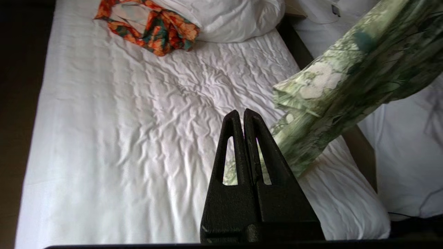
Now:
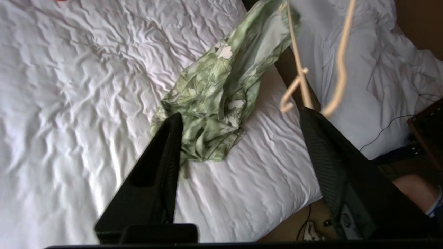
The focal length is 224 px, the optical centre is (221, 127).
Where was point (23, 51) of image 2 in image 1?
[135, 87]
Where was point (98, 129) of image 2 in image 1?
[177, 143]
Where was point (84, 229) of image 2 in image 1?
[161, 216]
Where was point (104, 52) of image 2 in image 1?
[184, 89]
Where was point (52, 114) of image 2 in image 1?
[147, 129]
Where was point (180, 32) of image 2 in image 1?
[241, 78]
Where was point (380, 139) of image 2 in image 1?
out of view
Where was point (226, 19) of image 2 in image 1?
[279, 69]
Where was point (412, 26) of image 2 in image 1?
out of view
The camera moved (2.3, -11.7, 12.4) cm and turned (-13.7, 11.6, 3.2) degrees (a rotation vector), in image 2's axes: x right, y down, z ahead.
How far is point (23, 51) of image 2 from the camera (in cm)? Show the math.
Match in image 1: (135, 87)
Lens distortion: small
Without the rotation = (135, 87) rotated by (13.7, -11.6, -3.2) degrees = (64, 27)
Shift in x = 64 - 23 = 41 px
Pixels from centre = 64 - 221 = -157 px
Depth = (focal length · move right - pixels from centre · move ahead) / shift = (224 · 2.3 - (-157) · 12.4) / 41 = (515.2 - (-1946.8)) / 41 = 2462 / 41 = 60.0 cm
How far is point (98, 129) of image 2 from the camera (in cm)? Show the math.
Match in image 1: (177, 143)
Lens distortion: small
Without the rotation = (177, 143) rotated by (13.7, -11.6, -3.2) degrees = (126, 92)
Shift in y = 92 - 129 = -37 px
Pixels from centre = 92 - 127 = -35 px
Depth = (focal length · move down - pixels from centre · move ahead) / shift = (224 · (-11.7) - (-35) · 12.4) / (-37) = (-2620.8 - (-434)) / (-37) = -2186.8 / (-37) = 59.1 cm
